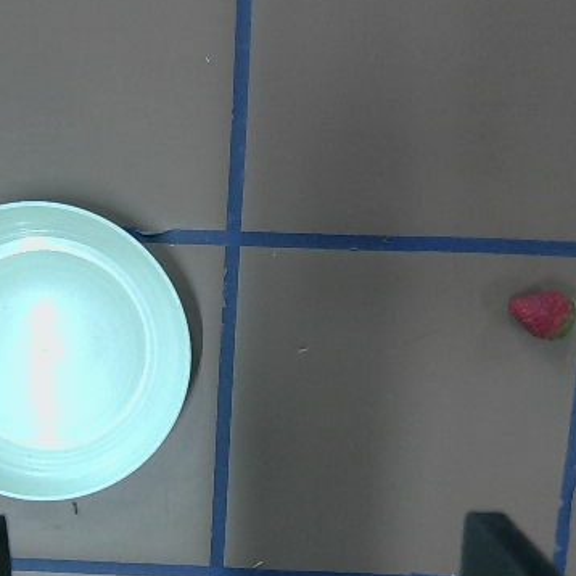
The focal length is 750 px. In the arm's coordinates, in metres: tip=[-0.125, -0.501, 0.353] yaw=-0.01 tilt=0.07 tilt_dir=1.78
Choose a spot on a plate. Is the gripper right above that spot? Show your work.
Plate: pixel (41, 353)
Going straight down, the gripper lands at: (218, 332)
Error right in the image ≈ -0.120 m
Error up in the image ≈ -0.012 m
Image right, in the arm's axes = (cos(yaw), sin(yaw)) = (cos(-0.01), sin(-0.01)) = (1.000, -0.010)
Image up, in the arm's axes = (-sin(yaw), cos(yaw)) = (0.010, 1.000)
Move = error right × image right + error up × image up = -0.120 × (1.000, -0.010) + (-0.012) × (0.010, 1.000) = (-0.120, -0.011) m
Goal = tip + move = (-0.125, -0.501) + (-0.120, -0.011) = (-0.245, -0.512) m
Length of the move = √((-0.120)² + (-0.011)²) = 0.121 m
Lined up (within 0.02 m)? 0.121 ≥ 0.02, so no
